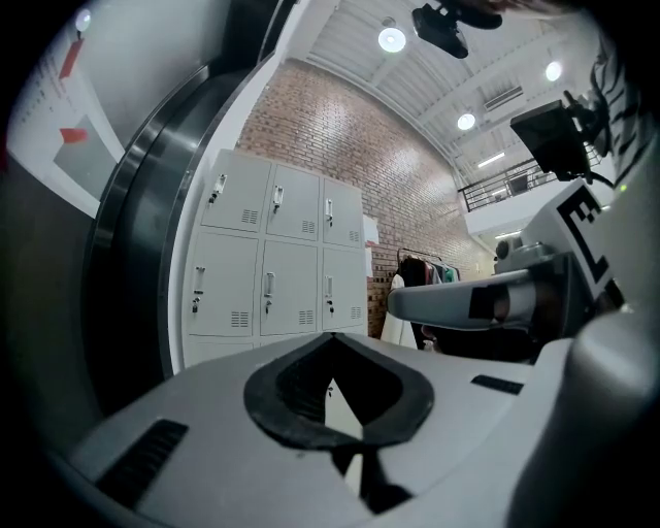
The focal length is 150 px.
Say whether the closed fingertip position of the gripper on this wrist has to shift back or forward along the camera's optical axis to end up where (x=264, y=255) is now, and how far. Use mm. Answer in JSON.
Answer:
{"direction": "forward", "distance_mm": 544}

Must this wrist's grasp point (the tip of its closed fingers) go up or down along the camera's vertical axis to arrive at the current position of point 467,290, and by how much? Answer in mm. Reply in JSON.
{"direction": "up", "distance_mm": 36}

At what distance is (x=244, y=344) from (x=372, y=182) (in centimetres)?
194.5

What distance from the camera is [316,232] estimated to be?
2.604 feet

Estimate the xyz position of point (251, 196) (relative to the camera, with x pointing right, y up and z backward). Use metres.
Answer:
(-0.374, 0.311, -0.655)

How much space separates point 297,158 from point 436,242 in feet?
7.843

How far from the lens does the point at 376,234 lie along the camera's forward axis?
5.270ft

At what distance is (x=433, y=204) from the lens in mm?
2476

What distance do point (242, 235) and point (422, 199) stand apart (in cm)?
268.6

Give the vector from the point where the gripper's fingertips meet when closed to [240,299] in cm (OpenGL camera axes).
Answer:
(-37.6, -9.9, -46.8)

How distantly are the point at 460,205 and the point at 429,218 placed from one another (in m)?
2.521

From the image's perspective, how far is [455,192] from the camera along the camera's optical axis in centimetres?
350.1

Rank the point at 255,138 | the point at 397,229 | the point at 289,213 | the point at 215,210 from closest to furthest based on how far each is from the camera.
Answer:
1. the point at 215,210
2. the point at 289,213
3. the point at 255,138
4. the point at 397,229

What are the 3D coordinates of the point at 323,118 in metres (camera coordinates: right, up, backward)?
(-0.090, 1.797, -1.521)

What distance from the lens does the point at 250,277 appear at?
0.610m

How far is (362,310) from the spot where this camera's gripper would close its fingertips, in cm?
80.3

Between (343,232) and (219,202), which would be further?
(343,232)

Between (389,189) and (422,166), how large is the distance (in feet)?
5.402

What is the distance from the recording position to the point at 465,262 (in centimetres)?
298.2

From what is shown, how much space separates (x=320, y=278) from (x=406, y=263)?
36.77 inches

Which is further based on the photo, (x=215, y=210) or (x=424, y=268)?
(x=424, y=268)

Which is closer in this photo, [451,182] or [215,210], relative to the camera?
[215,210]

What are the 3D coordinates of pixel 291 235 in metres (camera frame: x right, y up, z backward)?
(-0.188, 0.129, -0.728)

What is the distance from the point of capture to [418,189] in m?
2.265

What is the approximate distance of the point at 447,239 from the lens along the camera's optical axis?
2539 mm

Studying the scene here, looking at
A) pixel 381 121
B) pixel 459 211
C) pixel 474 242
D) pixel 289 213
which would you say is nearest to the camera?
pixel 289 213

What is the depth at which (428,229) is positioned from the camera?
2201 mm
